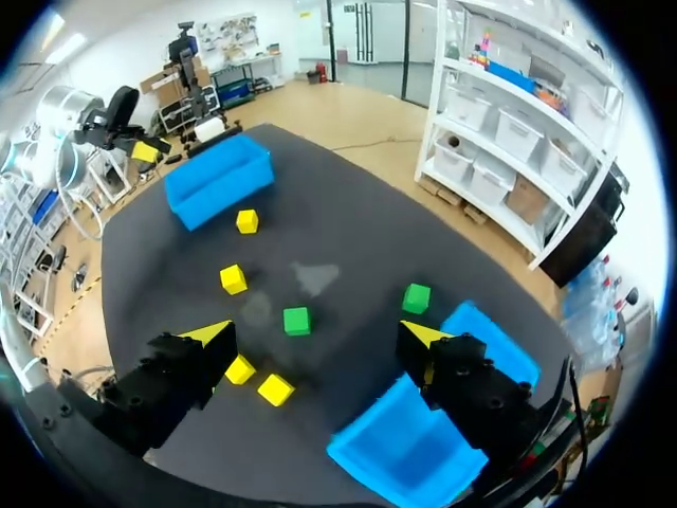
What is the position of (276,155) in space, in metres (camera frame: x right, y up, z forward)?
(-0.125, 0.240, 0.542)

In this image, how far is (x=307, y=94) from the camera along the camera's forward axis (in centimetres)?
283.9

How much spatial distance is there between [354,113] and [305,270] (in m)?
2.551

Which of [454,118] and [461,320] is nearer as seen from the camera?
[461,320]

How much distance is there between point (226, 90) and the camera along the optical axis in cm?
273.6

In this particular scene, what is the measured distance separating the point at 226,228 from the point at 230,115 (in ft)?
10.410

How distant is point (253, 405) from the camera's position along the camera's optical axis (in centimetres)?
22.8

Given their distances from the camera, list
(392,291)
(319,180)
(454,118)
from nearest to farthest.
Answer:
(392,291), (319,180), (454,118)

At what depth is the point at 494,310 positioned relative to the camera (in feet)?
0.900

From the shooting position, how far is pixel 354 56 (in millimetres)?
2586

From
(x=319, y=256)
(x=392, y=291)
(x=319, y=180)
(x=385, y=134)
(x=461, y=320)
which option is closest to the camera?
(x=461, y=320)

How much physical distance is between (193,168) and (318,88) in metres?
3.554

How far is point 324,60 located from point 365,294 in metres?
4.347

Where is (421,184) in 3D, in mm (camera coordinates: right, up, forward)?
(718, 459, 1503)

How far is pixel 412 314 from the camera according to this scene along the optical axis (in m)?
0.291

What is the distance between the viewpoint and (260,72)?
3.078m

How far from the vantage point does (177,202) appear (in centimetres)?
40.8

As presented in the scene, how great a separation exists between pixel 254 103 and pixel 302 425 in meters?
3.778

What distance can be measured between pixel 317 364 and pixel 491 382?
0.810ft

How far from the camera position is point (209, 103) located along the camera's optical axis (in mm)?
2555

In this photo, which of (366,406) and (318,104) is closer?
(366,406)

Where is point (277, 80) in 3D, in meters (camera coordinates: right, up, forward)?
(-0.867, 3.076, 3.250)

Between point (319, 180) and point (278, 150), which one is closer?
point (319, 180)
